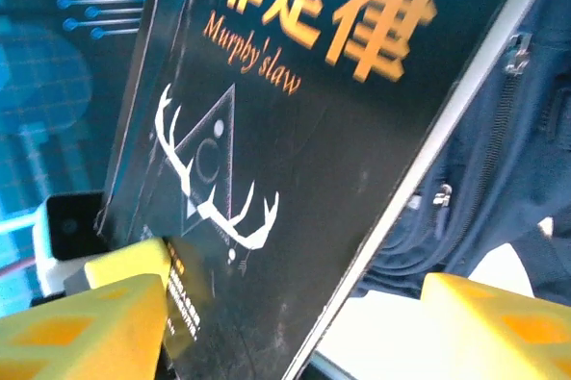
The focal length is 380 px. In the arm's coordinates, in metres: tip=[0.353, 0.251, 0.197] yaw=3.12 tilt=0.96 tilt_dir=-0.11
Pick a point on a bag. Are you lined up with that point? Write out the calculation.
Bag: pixel (546, 111)
Spot straight below the gripper: (332, 272)
Error right in the image ≈ -0.010 m (measured parallel to the ground, though from here the point appears right of the landing spot)
Error up in the image ≈ 0.019 m
Image right, in the arm's axes = (cos(yaw), sin(yaw)) = (cos(3.12), sin(3.12)) = (-1.000, 0.022)
Image up, in the arm's axes = (-sin(yaw), cos(yaw)) = (-0.022, -1.000)
Move = error right × image right + error up × image up = -0.010 × (-1.000, 0.022) + 0.019 × (-0.022, -1.000) = (0.010, -0.019) m
Goal = tip + move = (0.353, 0.251) + (0.010, -0.019) = (0.363, 0.232) m
Distance to move = √(0.010² + (-0.019)²) = 0.021 m
Lined up (within 0.02 m)? 0.021 ≥ 0.02, so no
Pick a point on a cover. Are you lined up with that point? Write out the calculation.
Cover: pixel (286, 111)
Spot straight below the gripper: (332, 272)
Error right in the image ≈ -0.028 m
Error up in the image ≈ 0.037 m
Image right, in the arm's axes = (cos(yaw), sin(yaw)) = (cos(3.12), sin(3.12)) = (-1.000, 0.022)
Image up, in the arm's axes = (-sin(yaw), cos(yaw)) = (-0.022, -1.000)
Move = error right × image right + error up × image up = -0.028 × (-1.000, 0.022) + 0.037 × (-0.022, -1.000) = (0.027, -0.038) m
Goal = tip + move = (0.353, 0.251) + (0.027, -0.038) = (0.380, 0.213) m
Distance to move = √(0.027² + (-0.038)²) = 0.047 m
Lined up (within 0.02 m)? 0.047 ≥ 0.02, so no
